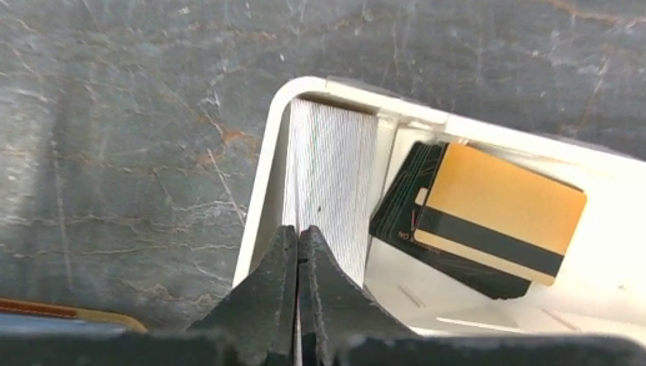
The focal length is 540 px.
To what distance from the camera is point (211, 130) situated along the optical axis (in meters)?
0.259

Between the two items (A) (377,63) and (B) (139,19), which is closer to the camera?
(B) (139,19)

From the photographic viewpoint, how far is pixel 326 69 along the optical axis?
26.7 centimetres

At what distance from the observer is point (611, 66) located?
30.0cm

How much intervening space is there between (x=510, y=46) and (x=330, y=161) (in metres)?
0.138

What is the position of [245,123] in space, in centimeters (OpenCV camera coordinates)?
(-3.8, -2.9, 26.2)

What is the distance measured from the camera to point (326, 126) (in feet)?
0.677

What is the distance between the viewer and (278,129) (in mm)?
199

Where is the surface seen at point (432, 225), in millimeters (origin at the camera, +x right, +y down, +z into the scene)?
(55, 21, 275)

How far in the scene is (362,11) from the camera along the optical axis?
0.877 feet

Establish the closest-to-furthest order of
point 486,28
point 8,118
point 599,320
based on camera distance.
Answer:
point 8,118 → point 486,28 → point 599,320

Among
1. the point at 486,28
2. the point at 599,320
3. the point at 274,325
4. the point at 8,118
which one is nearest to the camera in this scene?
the point at 274,325

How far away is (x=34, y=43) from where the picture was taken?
0.238 metres

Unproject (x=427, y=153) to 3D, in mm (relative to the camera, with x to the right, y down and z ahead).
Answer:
(52, -15, 273)

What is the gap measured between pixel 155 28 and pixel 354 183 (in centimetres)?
11.9

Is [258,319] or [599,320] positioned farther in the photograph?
[599,320]

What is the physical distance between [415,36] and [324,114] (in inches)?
3.78

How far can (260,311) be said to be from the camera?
8.7 centimetres

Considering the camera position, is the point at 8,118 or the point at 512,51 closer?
the point at 8,118

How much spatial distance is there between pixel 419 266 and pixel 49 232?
183mm

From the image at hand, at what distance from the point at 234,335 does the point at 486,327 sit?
225 millimetres

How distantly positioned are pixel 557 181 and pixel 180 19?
208 mm

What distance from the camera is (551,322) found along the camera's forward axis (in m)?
0.291
